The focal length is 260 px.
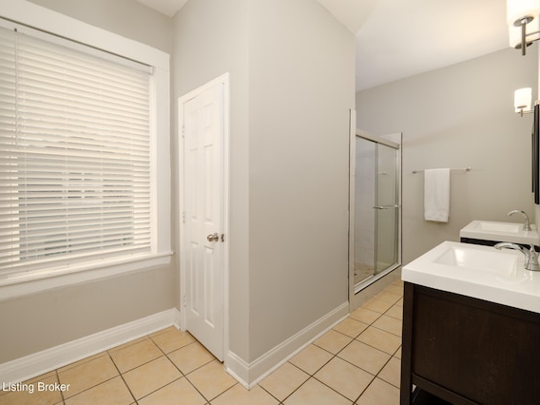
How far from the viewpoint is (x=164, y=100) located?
7.51ft

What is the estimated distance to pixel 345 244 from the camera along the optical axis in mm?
2514

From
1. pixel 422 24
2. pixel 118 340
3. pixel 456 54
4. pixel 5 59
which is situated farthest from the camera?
pixel 456 54

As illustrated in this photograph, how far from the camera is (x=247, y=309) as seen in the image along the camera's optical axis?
5.40 feet

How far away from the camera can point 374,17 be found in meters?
2.35

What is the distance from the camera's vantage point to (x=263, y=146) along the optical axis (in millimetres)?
1686

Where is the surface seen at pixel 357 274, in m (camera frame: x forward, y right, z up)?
(3.12, 1.05, -0.85)

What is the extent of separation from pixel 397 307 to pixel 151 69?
3256 mm

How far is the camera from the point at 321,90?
85.0 inches

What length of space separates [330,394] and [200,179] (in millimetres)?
1665

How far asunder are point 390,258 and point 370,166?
1.29 meters

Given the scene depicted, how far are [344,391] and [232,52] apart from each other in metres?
2.23

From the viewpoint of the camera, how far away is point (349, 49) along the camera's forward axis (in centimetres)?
249

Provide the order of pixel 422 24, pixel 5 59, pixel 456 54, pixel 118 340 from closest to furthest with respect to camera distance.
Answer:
pixel 5 59
pixel 118 340
pixel 422 24
pixel 456 54

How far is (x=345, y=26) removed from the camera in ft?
7.95

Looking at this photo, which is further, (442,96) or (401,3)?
(442,96)

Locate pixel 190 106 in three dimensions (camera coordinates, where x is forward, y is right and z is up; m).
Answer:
(2.10, -0.64, 0.77)

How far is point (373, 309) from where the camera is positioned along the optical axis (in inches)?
106

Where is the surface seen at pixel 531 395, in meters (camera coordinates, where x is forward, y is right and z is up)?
(0.99, 0.98, -0.73)

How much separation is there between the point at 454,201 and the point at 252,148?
2.87 m

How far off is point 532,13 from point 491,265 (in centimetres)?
125

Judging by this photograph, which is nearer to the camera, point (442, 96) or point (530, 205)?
point (530, 205)
